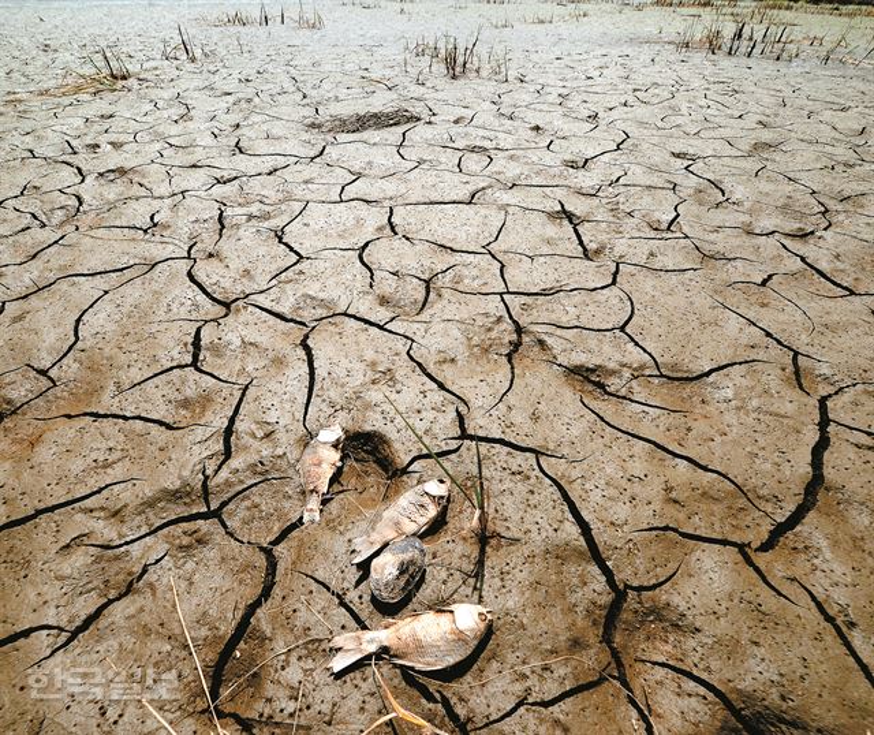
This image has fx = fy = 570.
1. Guess how far the dead fish near (418, 638) is from the lens.
651 millimeters
2. Guess how far the dry grass blade near (195, 657) is from the lens.
660 millimeters
3. Set the gripper width for the dead fish near (418, 638): how wide is it?
64 millimeters
4. How distant is the dead fish near (418, 638) from the dry grass blade near (195, 657)?
258 millimeters
